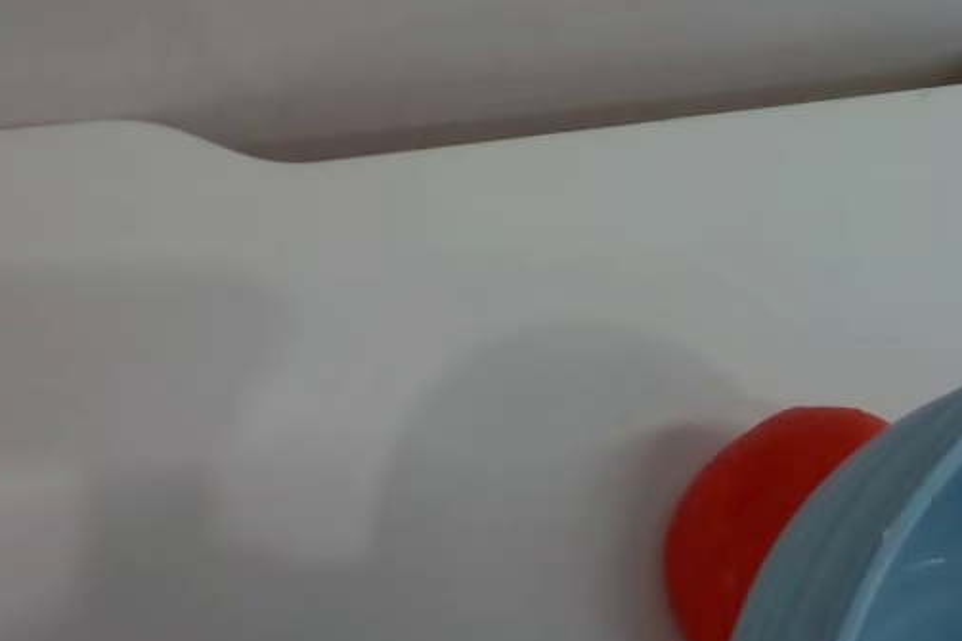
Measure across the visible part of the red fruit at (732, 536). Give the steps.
Real span ≈ 7.1 cm
Edges: (677, 617), (820, 408)
Apparent span = sqrt((820 - 677)^2 + (617 - 408)^2) = 253 px
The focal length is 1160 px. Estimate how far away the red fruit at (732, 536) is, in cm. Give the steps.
Depth = focal length * real span / apparent span = 1160 * 7.1 / 253 = 32.6 cm
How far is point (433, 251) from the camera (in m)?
0.38
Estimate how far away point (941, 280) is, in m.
0.43
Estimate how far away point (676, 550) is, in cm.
33.3
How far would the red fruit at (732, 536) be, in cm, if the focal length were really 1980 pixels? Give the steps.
Depth = focal length * real span / apparent span = 1980 * 7.1 / 253 = 55.6 cm
